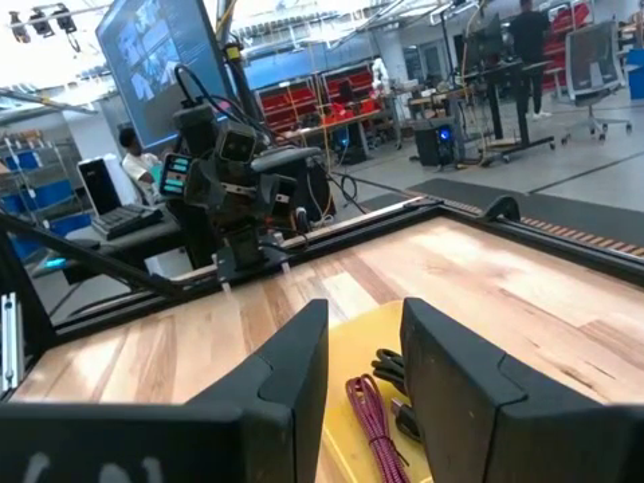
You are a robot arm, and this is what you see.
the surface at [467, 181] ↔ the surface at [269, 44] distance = 266 cm
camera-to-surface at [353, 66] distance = 500 cm
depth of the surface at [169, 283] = 74 cm
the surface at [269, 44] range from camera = 485 cm
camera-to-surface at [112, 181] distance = 180 cm
